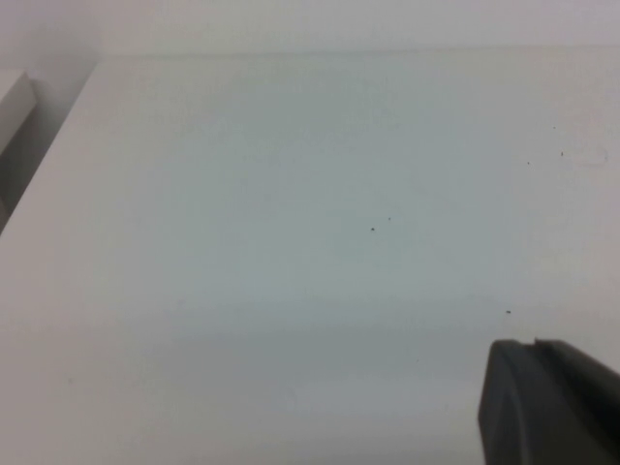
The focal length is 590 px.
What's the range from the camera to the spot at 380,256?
14.4 inches
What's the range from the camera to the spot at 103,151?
19.0 inches
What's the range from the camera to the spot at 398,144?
18.4 inches
